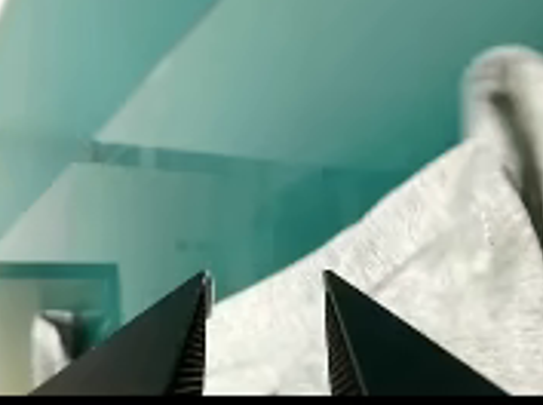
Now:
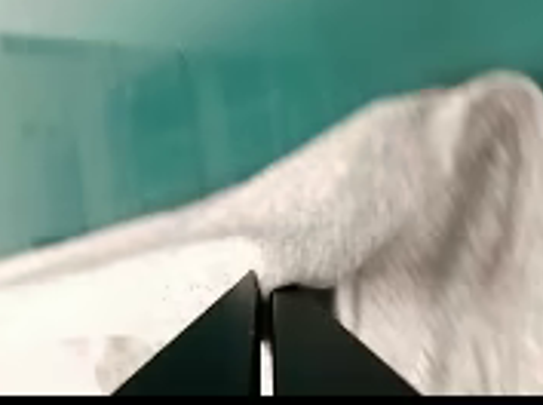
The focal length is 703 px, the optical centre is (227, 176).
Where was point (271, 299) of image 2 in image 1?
on the gripper
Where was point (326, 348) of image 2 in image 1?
on the gripper
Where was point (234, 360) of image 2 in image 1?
on the gripper
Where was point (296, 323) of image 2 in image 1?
on the gripper
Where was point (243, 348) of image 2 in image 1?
on the gripper
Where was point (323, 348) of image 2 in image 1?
on the gripper
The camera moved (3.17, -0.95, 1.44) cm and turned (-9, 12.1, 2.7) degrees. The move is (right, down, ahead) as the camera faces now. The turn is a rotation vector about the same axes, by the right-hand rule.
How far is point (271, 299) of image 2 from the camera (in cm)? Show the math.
Same point in image 1: it moves with the camera, so can't triangulate
Depth by eye ~ 17.7 cm
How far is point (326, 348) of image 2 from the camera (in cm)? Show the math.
Same point in image 1: it moves with the camera, so can't triangulate
Depth by eye ~ 14.4 cm
